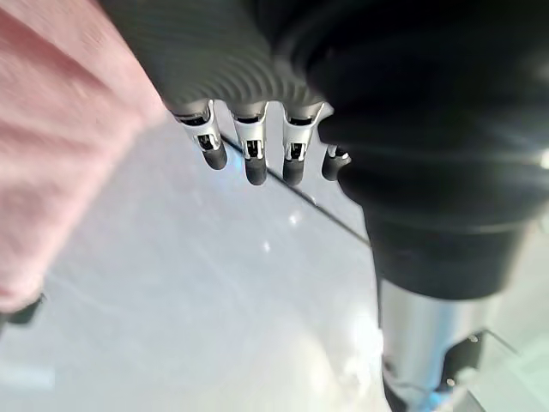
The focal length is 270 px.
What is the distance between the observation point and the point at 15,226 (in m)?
0.205

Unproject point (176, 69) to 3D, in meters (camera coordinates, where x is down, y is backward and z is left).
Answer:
(-0.042, -0.075, 0.029)

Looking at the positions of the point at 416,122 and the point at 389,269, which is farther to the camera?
the point at 389,269

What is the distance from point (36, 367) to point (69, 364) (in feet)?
0.144

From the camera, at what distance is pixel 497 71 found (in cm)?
4.2

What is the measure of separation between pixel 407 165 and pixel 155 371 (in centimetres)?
61.8

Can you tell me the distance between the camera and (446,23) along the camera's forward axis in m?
0.040

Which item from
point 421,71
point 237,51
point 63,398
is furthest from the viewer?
point 63,398

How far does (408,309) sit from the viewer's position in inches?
3.06

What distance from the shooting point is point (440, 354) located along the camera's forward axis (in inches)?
3.19

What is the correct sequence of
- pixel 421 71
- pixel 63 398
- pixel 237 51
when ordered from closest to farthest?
1. pixel 421 71
2. pixel 237 51
3. pixel 63 398

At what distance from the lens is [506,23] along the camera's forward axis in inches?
1.48

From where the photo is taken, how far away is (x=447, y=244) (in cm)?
6.1

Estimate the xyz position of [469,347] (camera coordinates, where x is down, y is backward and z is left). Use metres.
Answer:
(0.035, -0.076, -0.053)

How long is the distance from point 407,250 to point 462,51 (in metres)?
0.042

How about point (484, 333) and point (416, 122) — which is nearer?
point (416, 122)

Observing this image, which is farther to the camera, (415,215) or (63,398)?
(63,398)

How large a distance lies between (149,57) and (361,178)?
0.064 m

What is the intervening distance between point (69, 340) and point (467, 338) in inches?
20.03

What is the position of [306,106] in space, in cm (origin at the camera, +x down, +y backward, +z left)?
(-4.0, -9.4, -0.9)

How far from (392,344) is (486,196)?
0.058 meters

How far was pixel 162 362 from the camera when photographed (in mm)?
521

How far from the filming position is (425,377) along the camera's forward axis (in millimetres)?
86
